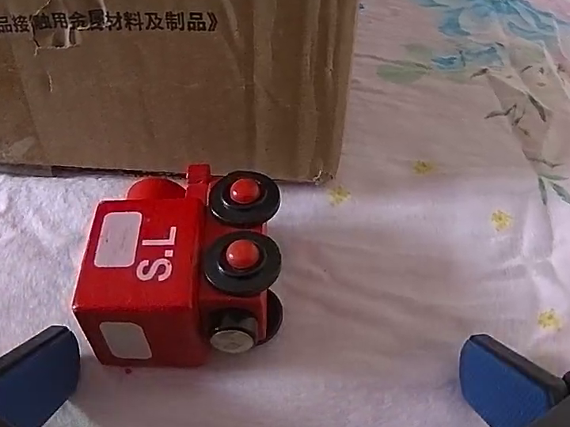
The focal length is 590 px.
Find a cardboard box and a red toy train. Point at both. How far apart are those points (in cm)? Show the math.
Cardboard box: pixel (60, 59), depth ≈ 15.9 cm
Red toy train: pixel (179, 270), depth ≈ 13.7 cm
Offset across the image ≈ 6.9 cm
Depth offset = 15.9 - 13.7 = 2.2 cm
Distance = √(offset across the image² + depth offset²) = √(6.9² + 2.2²) = 7.2 cm
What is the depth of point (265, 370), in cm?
14.9
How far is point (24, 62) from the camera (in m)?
0.16
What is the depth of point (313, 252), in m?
0.18
